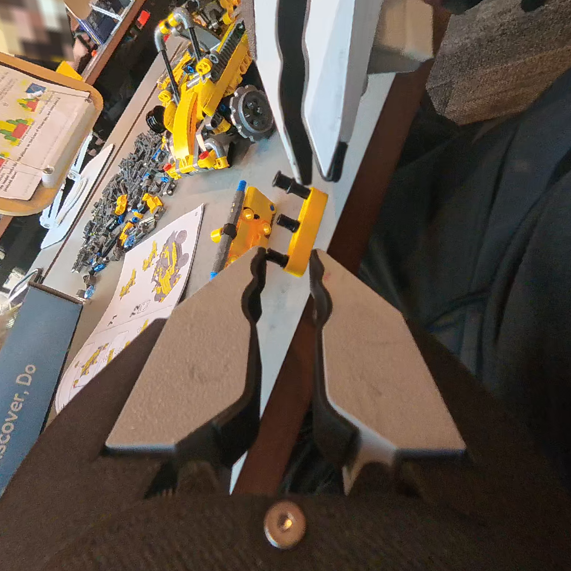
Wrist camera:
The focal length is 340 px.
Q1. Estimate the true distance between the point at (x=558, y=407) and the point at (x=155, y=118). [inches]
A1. Close to 20.2 in.

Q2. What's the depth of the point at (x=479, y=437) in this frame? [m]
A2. I'd say 0.065 m.

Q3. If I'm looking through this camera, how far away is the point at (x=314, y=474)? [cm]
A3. About 20.4 cm.

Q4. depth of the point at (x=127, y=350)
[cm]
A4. It's roughly 8.5 cm from the lens.

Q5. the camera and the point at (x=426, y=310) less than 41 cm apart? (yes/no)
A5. Yes.

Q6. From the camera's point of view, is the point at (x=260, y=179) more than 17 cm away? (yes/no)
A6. Yes.

